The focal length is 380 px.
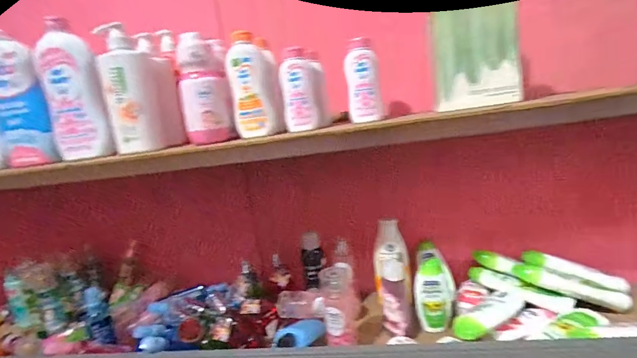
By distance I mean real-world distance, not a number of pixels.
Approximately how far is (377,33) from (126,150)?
0.63 metres

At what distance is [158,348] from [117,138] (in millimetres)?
324

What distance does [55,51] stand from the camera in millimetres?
598

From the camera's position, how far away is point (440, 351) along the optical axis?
1.690 ft

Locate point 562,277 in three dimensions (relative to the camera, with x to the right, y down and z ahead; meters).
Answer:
(0.403, 0.162, 0.625)

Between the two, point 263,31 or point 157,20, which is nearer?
point 263,31

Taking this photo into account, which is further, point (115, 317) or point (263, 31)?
point (263, 31)

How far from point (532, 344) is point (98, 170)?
0.80m

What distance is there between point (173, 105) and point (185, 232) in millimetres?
334

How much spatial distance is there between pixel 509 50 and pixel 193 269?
76.6 cm

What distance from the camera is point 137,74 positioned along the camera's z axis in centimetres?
57.6

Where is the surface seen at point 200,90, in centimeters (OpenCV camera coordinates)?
(-17.2, -12.9, 55.2)

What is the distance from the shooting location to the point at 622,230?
2.475 feet

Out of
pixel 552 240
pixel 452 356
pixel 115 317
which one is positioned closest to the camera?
pixel 452 356

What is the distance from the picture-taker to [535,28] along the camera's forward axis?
29.76 inches

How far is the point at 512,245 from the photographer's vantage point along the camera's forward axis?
820mm

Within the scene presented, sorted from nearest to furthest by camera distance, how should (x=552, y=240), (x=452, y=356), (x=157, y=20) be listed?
1. (x=452, y=356)
2. (x=552, y=240)
3. (x=157, y=20)

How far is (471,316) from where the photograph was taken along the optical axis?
566 millimetres

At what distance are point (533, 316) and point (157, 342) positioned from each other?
573 millimetres

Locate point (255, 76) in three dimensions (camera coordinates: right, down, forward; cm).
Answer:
(-9.3, -15.0, 55.4)

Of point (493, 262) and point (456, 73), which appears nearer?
point (456, 73)

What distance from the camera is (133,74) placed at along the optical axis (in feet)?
1.88

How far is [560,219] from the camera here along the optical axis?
78.8 centimetres
